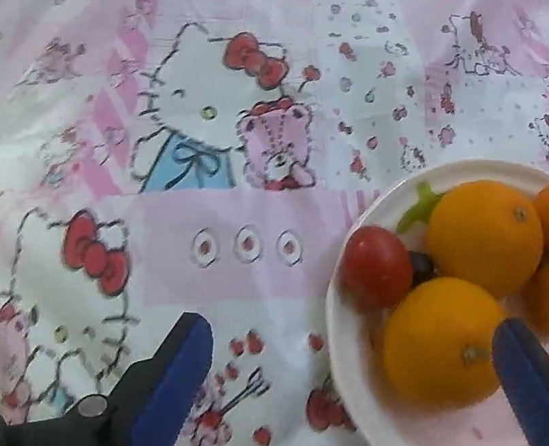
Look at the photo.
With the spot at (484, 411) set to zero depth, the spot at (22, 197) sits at 3.3 centimetres.
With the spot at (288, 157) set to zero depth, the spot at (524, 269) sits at -5.5 centimetres.
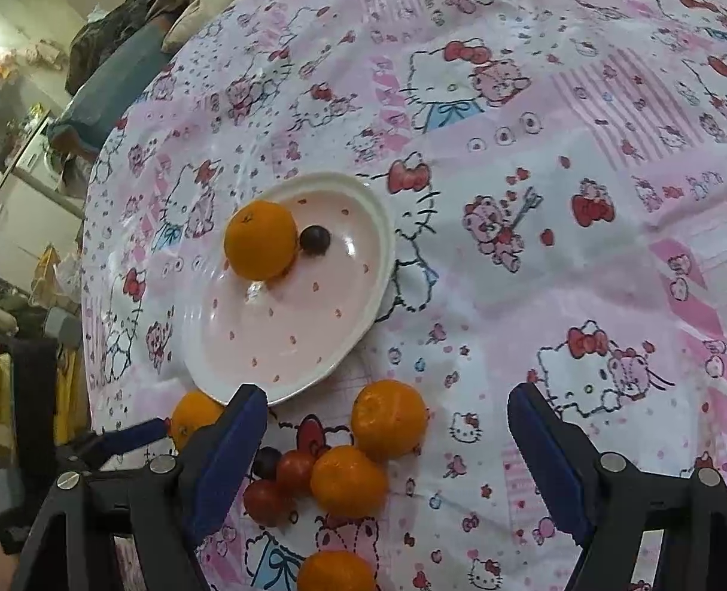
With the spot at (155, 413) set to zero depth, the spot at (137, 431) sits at -5.9 centimetres.
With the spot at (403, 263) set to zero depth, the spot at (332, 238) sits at 4.7 centimetres.
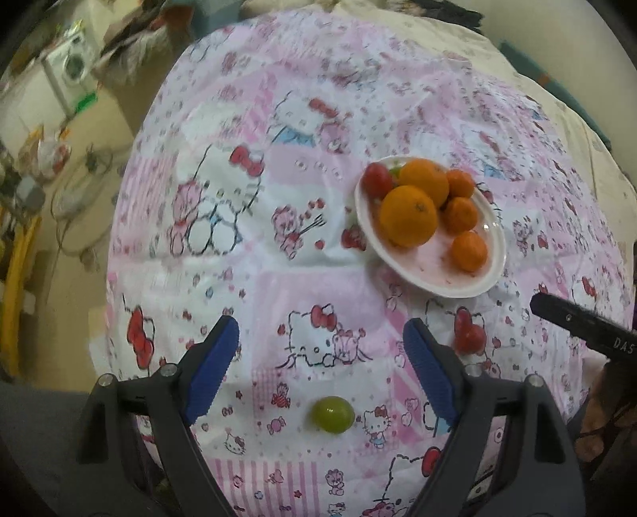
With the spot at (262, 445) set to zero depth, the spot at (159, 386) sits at -9.0 centimetres.
